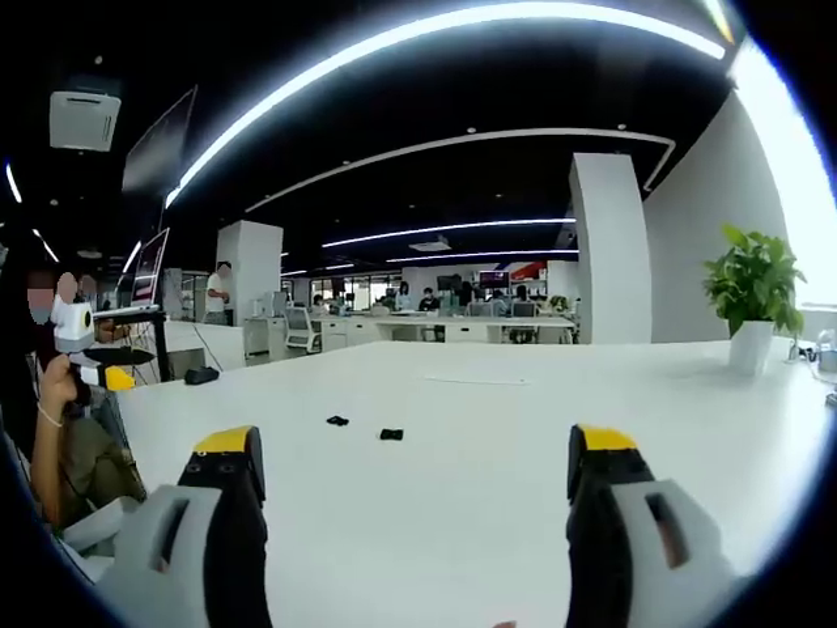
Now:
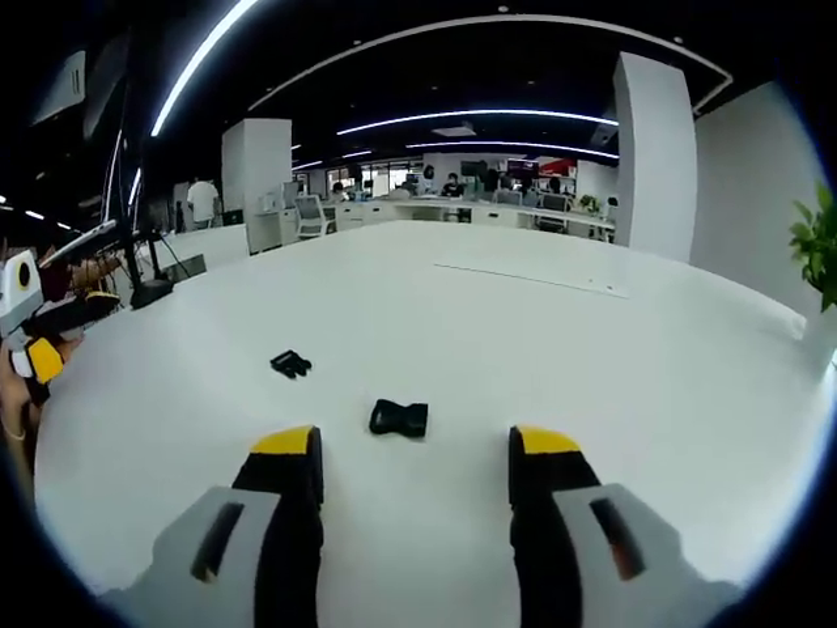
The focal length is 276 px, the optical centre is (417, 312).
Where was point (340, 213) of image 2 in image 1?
[326, 328]
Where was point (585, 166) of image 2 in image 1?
[554, 266]
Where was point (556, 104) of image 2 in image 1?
[521, 211]
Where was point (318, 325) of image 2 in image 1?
[346, 407]
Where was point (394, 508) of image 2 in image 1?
[392, 460]
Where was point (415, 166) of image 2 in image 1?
[394, 280]
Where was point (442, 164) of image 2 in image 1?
[420, 278]
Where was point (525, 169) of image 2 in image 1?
[496, 279]
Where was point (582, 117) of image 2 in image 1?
[546, 220]
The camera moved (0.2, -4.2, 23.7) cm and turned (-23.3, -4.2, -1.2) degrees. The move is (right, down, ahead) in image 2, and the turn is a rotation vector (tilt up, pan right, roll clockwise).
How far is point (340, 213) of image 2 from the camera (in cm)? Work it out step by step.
Match in image 1: (326, 328)
Lens distortion: small
Without the rotation = (326, 328) rotated by (23.3, 4.2, 1.2) degrees = (344, 211)
Disparity in x = 344 - 340 = 4 px, too small to triangulate
Depth by eye ≈ 298.7 cm
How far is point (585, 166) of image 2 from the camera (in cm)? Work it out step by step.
Match in image 1: (554, 266)
Lens distortion: too large to triangulate
Depth by eye ≈ 406.8 cm
